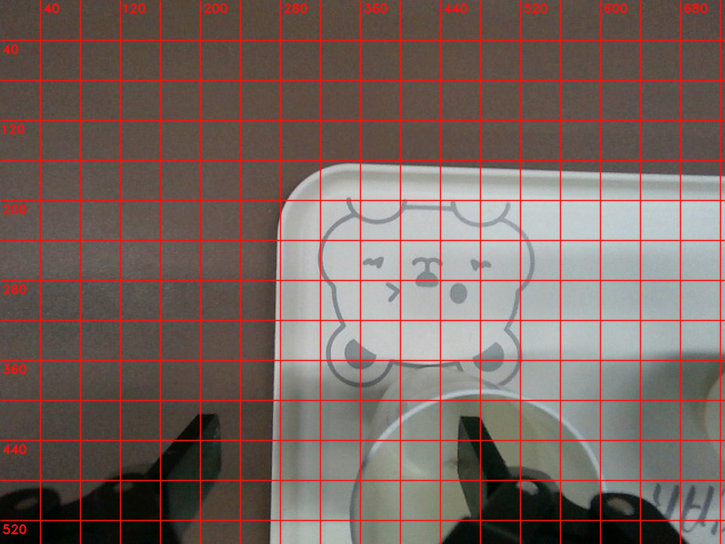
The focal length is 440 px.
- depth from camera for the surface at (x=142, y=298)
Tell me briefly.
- About 21.3 cm from the camera.
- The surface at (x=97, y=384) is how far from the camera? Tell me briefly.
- 21.3 cm.
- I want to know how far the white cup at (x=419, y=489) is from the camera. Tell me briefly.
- About 20.3 cm.
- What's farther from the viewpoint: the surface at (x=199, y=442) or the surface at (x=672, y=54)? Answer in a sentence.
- The surface at (x=672, y=54), it's more distant.
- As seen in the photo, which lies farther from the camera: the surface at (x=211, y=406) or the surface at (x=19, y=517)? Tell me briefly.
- The surface at (x=211, y=406), I'd say.
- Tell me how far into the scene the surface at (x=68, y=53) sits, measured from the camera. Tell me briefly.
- Around 21.4 cm.
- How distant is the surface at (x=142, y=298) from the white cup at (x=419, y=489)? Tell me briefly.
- Estimated: 16.1 cm.
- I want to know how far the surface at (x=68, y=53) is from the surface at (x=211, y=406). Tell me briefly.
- approx 18.6 cm
